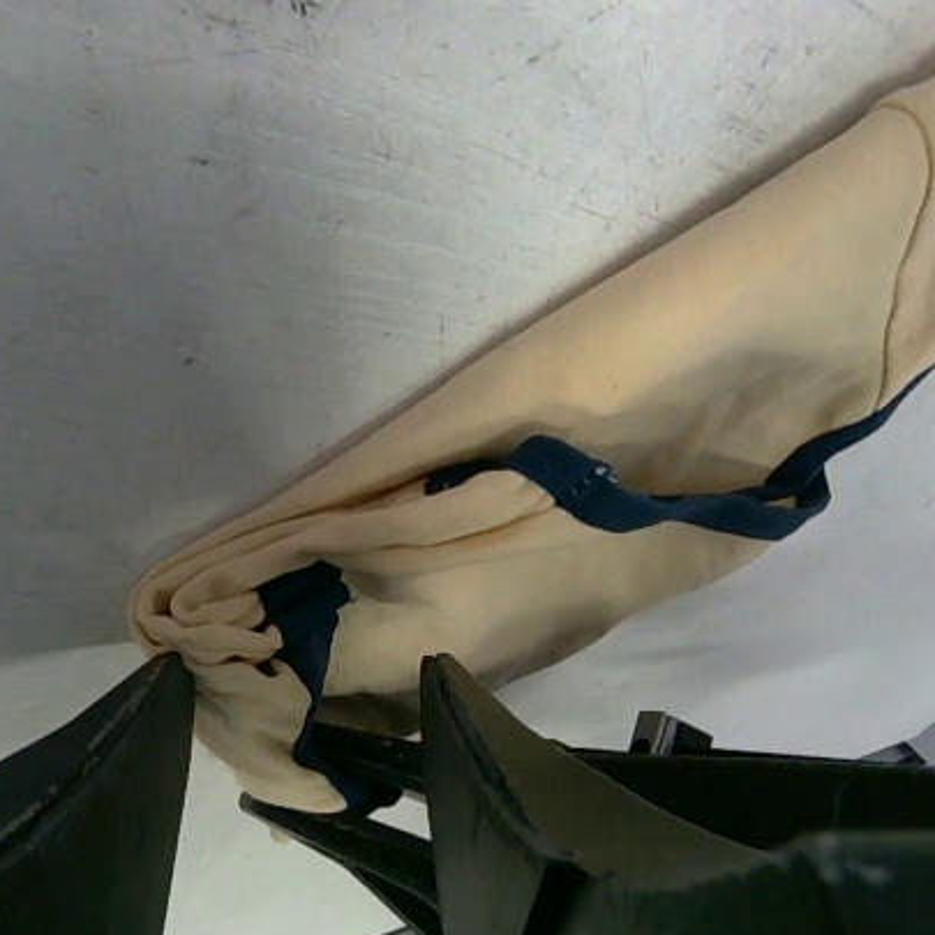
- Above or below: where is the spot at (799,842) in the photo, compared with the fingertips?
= below
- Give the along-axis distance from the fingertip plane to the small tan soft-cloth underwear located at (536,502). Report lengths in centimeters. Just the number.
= 1.8
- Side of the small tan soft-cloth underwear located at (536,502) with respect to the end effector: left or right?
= right
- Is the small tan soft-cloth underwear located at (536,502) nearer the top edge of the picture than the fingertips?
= yes
